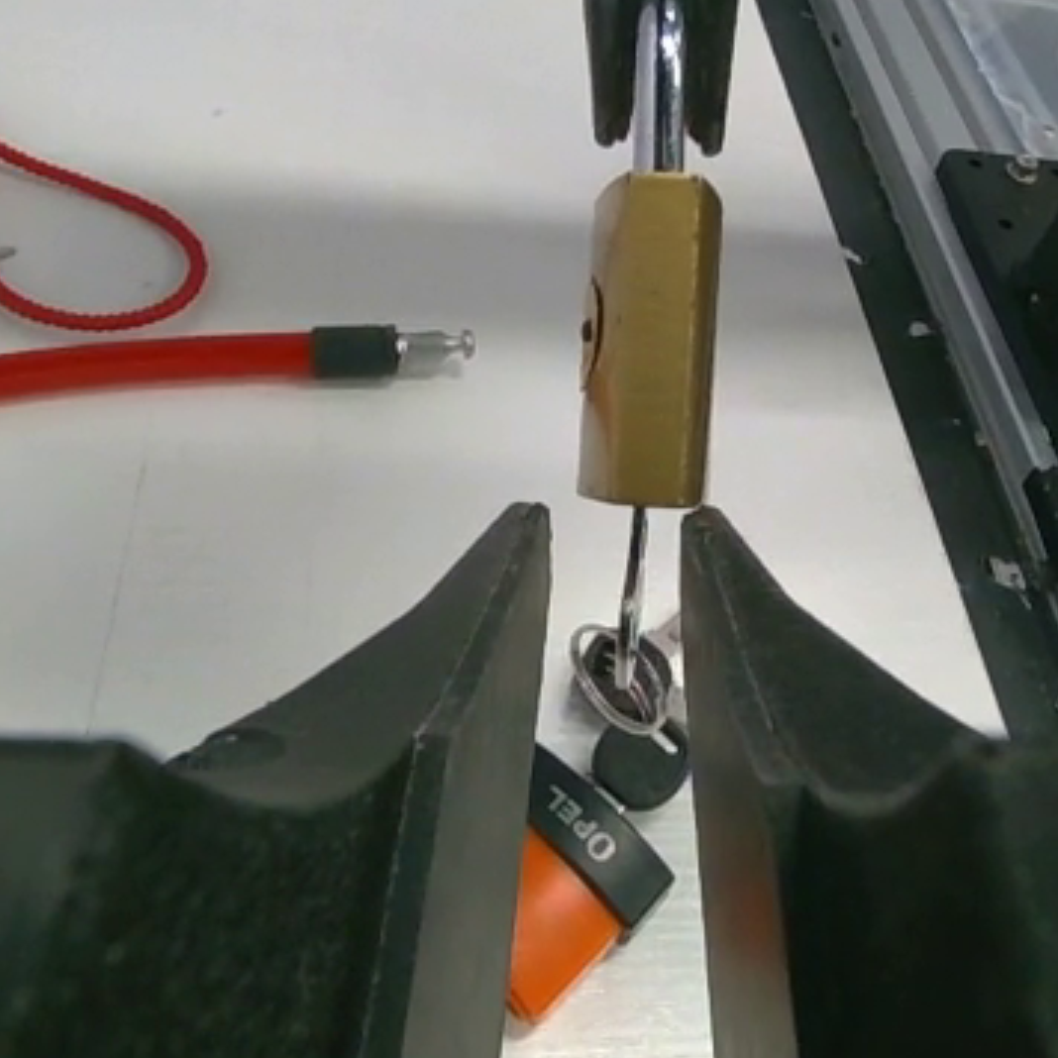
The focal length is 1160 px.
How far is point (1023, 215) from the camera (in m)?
0.472
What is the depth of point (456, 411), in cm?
35.7
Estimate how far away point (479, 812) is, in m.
0.080
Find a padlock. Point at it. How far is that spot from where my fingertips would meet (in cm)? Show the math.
Where the fingertips would meet: at (607, 528), depth ≈ 14.9 cm
Padlock: at (661, 215), depth ≈ 13.4 cm
Ahead = object depth − fingertip depth = 13.4 − 14.9 = -1.5 cm
Right of the fingertips ≈ 0.7 cm
Down from the fingertips ≈ -3.8 cm
Straight-line distance = √(ahead² + right² + down²) = √((-1.5)² + 0.7² + (-3.8)²) = 4.1 cm
